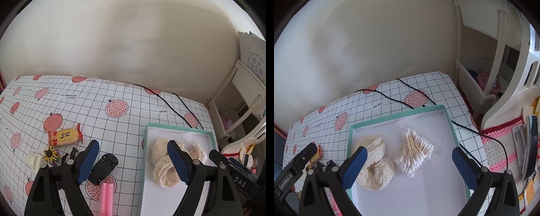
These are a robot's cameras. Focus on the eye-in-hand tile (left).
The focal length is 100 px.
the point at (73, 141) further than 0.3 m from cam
Nope.

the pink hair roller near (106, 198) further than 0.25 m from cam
Nope.

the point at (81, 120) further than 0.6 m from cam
Nope.

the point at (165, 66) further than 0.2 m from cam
Yep.

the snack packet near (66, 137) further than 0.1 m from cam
Yep.

